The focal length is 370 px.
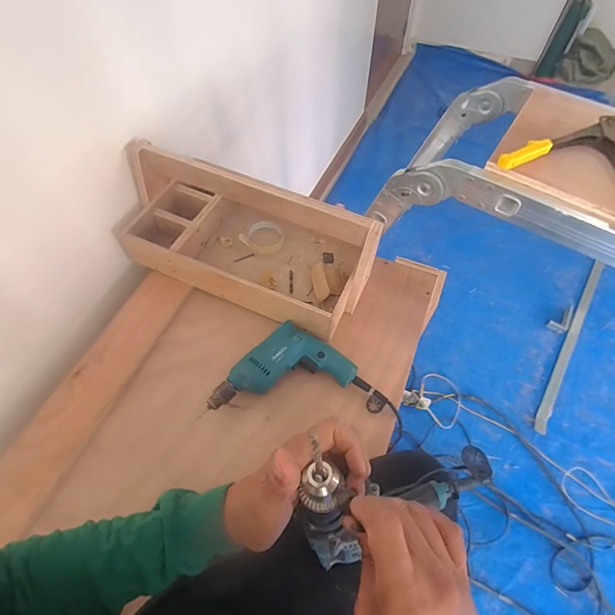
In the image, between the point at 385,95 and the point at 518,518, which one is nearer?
the point at 518,518

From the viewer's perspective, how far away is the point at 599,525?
1.154m

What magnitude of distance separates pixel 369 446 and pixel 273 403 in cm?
18.7

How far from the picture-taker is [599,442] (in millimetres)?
1277

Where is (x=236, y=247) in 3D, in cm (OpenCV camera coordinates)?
(-15.8, -13.3, 82.6)

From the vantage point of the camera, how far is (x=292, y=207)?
657 millimetres

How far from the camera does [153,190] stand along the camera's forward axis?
30.49 inches

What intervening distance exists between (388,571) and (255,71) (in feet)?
3.726

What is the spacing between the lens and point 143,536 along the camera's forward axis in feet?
1.076

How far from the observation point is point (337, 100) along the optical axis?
160.9 centimetres

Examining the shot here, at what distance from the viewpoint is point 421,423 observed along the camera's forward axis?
1299mm

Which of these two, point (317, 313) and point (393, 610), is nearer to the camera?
point (393, 610)

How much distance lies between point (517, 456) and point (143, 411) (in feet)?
3.975

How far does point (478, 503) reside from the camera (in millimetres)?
1199

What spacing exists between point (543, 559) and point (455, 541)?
1.154m

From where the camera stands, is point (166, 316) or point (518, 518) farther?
point (518, 518)

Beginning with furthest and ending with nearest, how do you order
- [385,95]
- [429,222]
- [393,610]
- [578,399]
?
[385,95] → [429,222] → [578,399] → [393,610]

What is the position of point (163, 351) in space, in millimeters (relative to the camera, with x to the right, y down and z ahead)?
(-281, 87, 720)

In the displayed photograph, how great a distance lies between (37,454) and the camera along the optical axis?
61.9 centimetres

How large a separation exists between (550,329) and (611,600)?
87.9 centimetres

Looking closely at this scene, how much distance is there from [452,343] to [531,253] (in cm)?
60.4

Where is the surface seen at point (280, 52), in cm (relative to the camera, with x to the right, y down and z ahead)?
(-7.9, -74.9, 108.6)

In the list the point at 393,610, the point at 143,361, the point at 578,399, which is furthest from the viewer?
the point at 578,399
